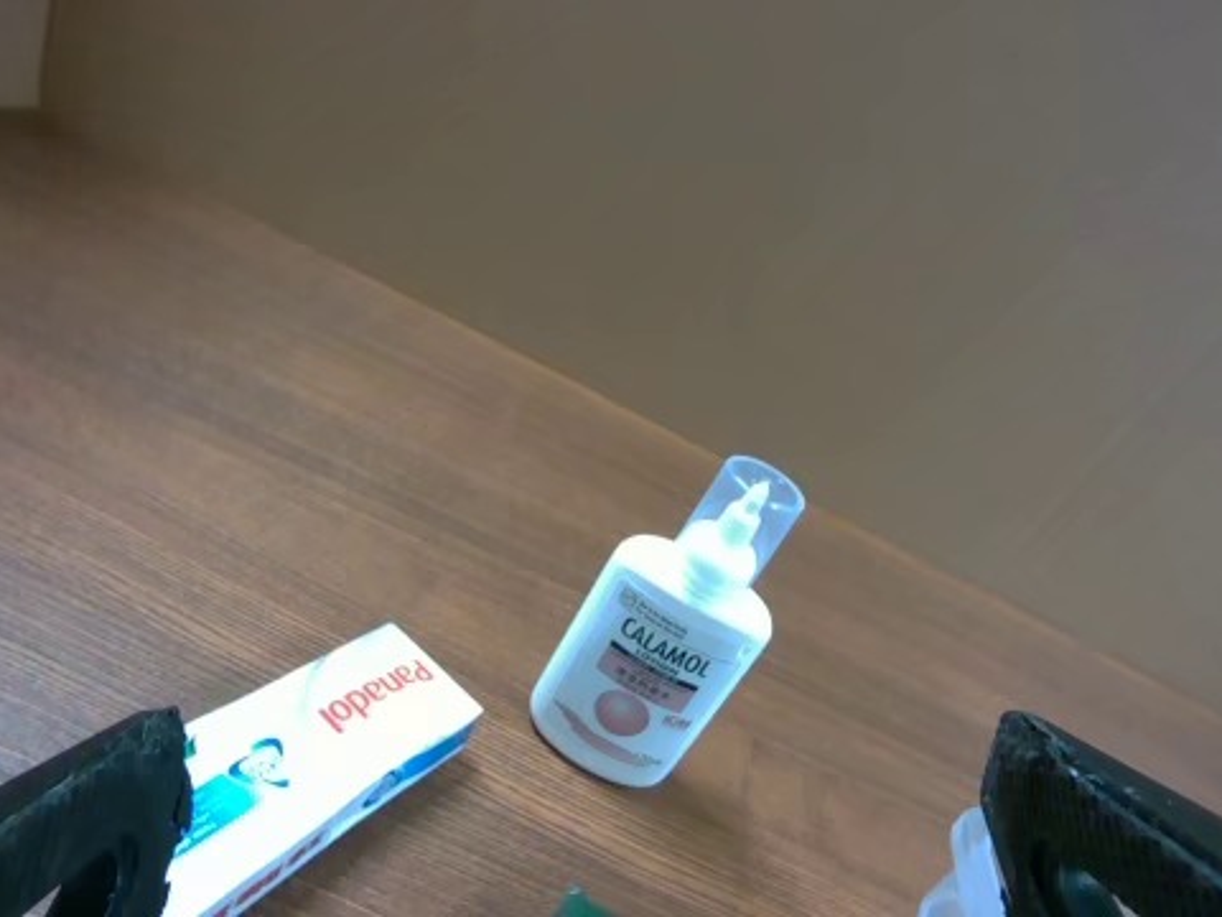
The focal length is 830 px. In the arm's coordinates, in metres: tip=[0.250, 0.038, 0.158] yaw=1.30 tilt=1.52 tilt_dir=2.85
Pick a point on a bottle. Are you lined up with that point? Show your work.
Bottle: at (668, 635)
Spot straight below the gripper: below the picture
Gap right in the picture ≈ 0.072 m
Gap up in the picture ≈ 0.153 m
Picture right, in the arm's axes = (cos(yaw), sin(yaw)) = (cos(1.30), sin(1.30)) = (0.267, 0.964)
Picture up, in the arm's axes = (-sin(yaw), cos(yaw)) = (-0.964, 0.267)
Move = gap right × picture right + gap up × picture up = 0.072 × (0.267, 0.964) + 0.153 × (-0.964, 0.267) = (-0.128, 0.110) m
New position = tip + move = (0.250, 0.038) + (-0.128, 0.110) = (0.122, 0.148) m
Length of the move = √((-0.128)² + 0.110²) = 0.169 m
Lined up (within 0.02 m)? 0.169 ≥ 0.02, so no
